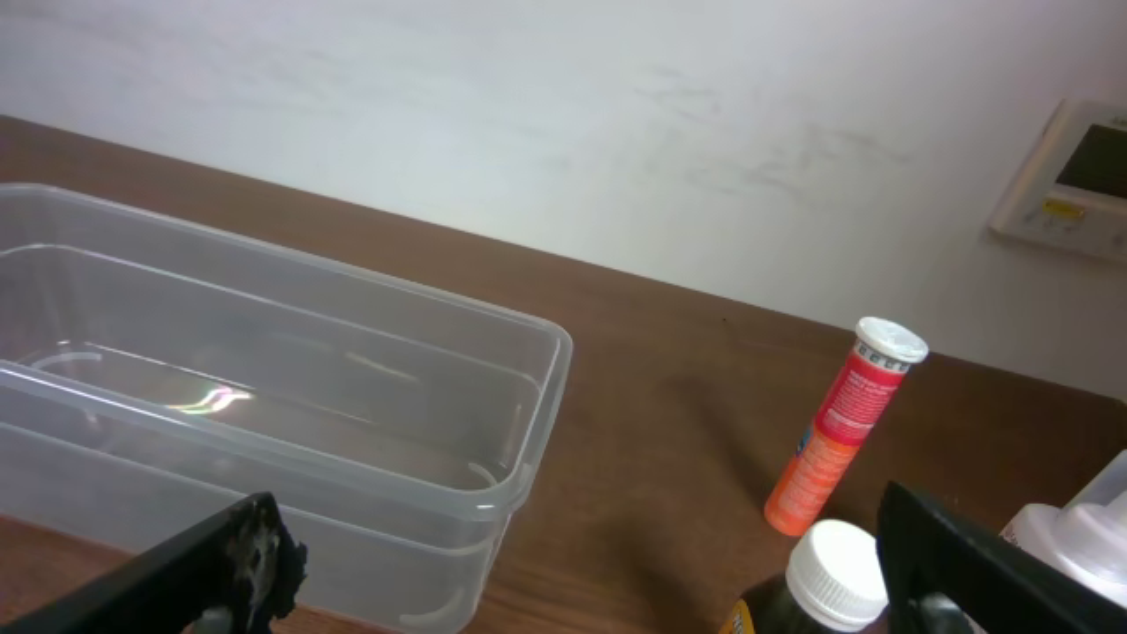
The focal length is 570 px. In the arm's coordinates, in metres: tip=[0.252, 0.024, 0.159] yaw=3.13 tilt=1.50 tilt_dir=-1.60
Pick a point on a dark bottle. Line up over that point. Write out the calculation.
Dark bottle: pixel (819, 599)
Spot straight below the gripper: below the image
Gap right in the image ≈ 0.098 m
Gap up in the image ≈ 0.047 m
Image right, in the arm's axes = (cos(yaw), sin(yaw)) = (cos(3.13), sin(3.13)) = (-1.000, 0.012)
Image up, in the arm's axes = (-sin(yaw), cos(yaw)) = (-0.012, -1.000)
Move = gap right × image right + gap up × image up = 0.098 × (-1.000, 0.012) + 0.047 × (-0.012, -1.000) = (-0.099, -0.046) m
New position = tip + move = (0.252, 0.024) + (-0.099, -0.046) = (0.153, -0.022) m
Distance to move = √((-0.099)² + (-0.046)²) = 0.109 m
Lined up to begin with (within 0.02 m)? 0.109 ≥ 0.02, so no
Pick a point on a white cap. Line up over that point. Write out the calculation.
White cap: pixel (886, 335)
Spot straight below the gripper: below the image
Gap right in the image ≈ 0.171 m
Gap up in the image ≈ 0.175 m
Image right, in the arm's axes = (cos(yaw), sin(yaw)) = (cos(3.13), sin(3.13)) = (-1.000, 0.012)
Image up, in the arm's axes = (-sin(yaw), cos(yaw)) = (-0.012, -1.000)
Move = gap right × image right + gap up × image up = 0.171 × (-1.000, 0.012) + 0.175 × (-0.012, -1.000) = (-0.173, -0.173) m
New position = tip + move = (0.252, 0.024) + (-0.173, -0.173) = (0.079, -0.149) m
Distance to move = √((-0.173)² + (-0.173)²) = 0.245 m
Lined up to begin with (within 0.02 m)? 0.245 ≥ 0.02, so no
